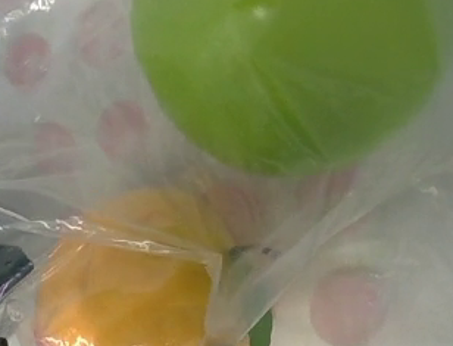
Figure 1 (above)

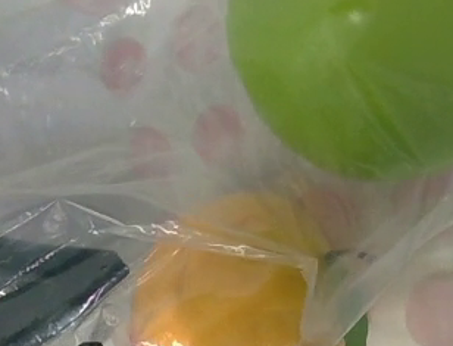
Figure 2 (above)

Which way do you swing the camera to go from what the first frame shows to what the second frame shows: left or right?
left
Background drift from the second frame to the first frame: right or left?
left
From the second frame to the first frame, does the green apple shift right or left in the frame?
left
